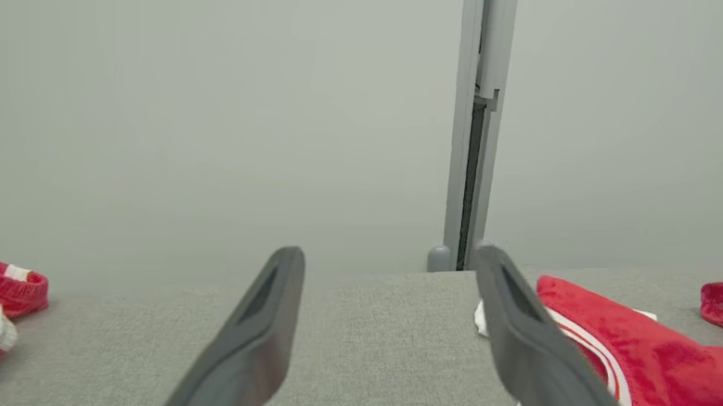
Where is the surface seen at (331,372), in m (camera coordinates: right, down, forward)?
(-0.020, 0.113, 0.300)

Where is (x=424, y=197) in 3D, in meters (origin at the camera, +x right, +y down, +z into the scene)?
(0.102, -0.007, 0.733)

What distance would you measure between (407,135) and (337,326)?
0.408m

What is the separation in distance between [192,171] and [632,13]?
0.697 meters

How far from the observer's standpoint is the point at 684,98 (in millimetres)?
711

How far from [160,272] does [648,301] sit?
672 millimetres

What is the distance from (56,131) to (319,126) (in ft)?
1.158

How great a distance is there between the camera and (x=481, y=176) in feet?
2.446

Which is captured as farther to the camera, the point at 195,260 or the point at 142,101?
the point at 195,260

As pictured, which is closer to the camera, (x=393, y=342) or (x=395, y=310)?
(x=393, y=342)

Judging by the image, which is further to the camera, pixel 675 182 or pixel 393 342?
pixel 675 182

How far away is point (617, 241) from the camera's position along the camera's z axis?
79.9cm

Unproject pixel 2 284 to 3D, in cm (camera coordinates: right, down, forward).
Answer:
(-28.1, 6.4, 37.1)

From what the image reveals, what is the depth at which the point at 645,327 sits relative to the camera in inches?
10.75

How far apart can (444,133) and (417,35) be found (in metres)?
0.146

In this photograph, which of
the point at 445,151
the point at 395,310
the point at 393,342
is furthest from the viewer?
the point at 445,151

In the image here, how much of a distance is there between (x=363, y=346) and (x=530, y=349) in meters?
0.265

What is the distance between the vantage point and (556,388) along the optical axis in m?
0.066

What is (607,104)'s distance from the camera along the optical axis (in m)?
0.709

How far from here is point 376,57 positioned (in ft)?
2.148

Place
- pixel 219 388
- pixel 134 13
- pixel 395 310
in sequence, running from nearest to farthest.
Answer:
pixel 219 388, pixel 395 310, pixel 134 13

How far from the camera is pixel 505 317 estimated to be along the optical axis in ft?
0.264

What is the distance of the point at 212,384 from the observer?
0.068 metres
